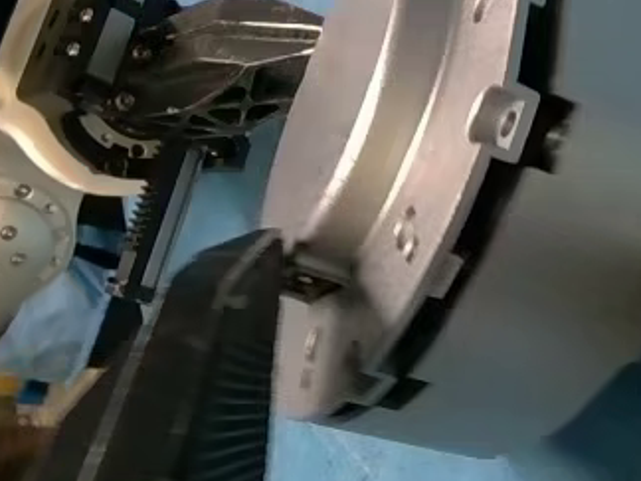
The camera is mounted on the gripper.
Q: I want to know how far the spot at (432, 96) is from the camera.
[A] 0.056 m [B] 0.092 m
A: [B] 0.092 m
Q: How far is it from the spot at (550, 291) over to the spot at (620, 96)?
[A] 0.007 m [B] 0.022 m [C] 0.012 m [D] 0.004 m
A: [B] 0.022 m
Q: Is the spot at (194, 367) nearer to the camera than the spot at (177, 76), or the other way round?
[A] the spot at (194, 367) [B] the spot at (177, 76)
A: [A] the spot at (194, 367)
Q: In this picture, how far from the camera is the spot at (192, 323)?
[A] 0.134 m [B] 0.076 m
A: [B] 0.076 m
Q: depth from camera for the spot at (216, 402)
[A] 0.071 m [B] 0.042 m [C] 0.025 m
A: [A] 0.071 m
Q: Where along the depth axis is the spot at (620, 96), counting from the camera?
[A] 0.080 m [B] 0.129 m [C] 0.050 m
A: [A] 0.080 m
Q: Quick one: depth of the spot at (550, 291)?
[A] 0.181 m [B] 0.389 m [C] 0.084 m [D] 0.039 m
A: [C] 0.084 m
